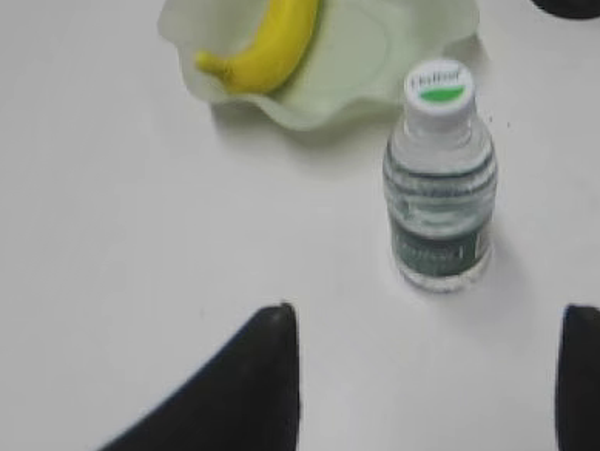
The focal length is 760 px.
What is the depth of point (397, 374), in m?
0.427
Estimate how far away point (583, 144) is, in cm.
50.4
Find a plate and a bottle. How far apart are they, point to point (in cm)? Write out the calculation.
Plate: at (400, 2), depth: about 57.4 cm
Bottle: at (441, 167), depth: about 34.8 cm
Offset across the image: about 12.3 cm
Depth offset = 57.4 - 34.8 = 22.6 cm
Total distance = sqrt(offset across the image^2 + depth offset^2) = sqrt(12.3^2 + 22.6^2) = 25.7 cm
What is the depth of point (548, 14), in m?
0.569
